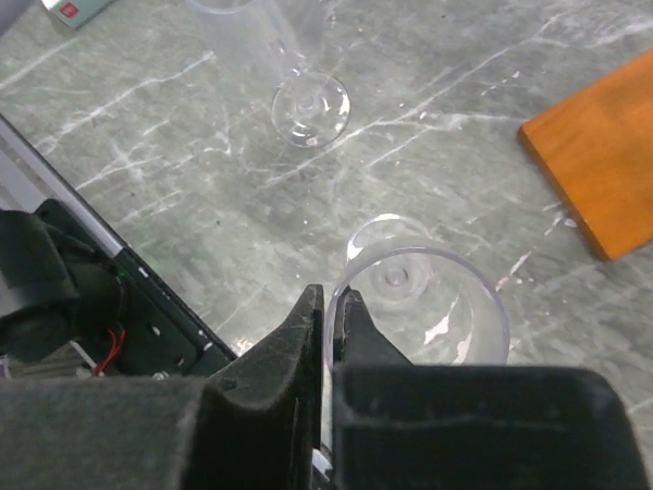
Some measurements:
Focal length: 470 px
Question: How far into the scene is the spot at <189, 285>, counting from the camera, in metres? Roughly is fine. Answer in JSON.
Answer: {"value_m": 0.40}

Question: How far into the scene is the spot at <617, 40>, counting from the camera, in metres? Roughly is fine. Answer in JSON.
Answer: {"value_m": 0.36}

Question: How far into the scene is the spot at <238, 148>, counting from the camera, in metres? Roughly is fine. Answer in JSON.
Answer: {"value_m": 0.41}

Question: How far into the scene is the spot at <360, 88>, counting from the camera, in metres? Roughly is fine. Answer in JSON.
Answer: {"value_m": 0.40}

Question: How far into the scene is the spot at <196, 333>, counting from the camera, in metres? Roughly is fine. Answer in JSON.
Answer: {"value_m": 0.39}

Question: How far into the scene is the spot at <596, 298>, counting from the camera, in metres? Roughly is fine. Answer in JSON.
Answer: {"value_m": 0.34}

